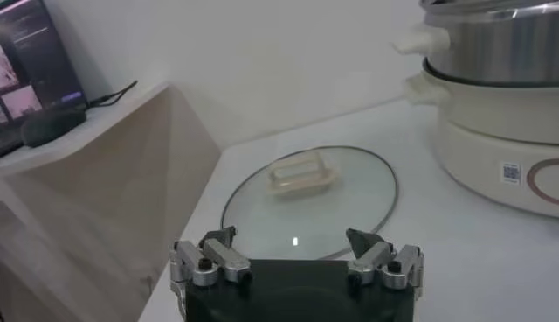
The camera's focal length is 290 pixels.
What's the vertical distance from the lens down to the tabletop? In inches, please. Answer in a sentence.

The camera is at 11.1 inches.

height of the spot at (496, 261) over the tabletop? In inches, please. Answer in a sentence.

It's 0.0 inches up.

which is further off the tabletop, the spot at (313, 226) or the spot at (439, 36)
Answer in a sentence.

The spot at (439, 36) is higher.

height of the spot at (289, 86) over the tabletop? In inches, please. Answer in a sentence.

It's 3.8 inches up.

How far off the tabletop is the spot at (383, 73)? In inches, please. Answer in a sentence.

Its height is 2.5 inches.

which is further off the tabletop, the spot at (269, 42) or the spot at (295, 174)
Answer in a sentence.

It's the spot at (269, 42).

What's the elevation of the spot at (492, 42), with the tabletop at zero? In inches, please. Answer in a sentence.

Its height is 7.4 inches.

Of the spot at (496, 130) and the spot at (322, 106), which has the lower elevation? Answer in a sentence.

The spot at (322, 106) is lower.

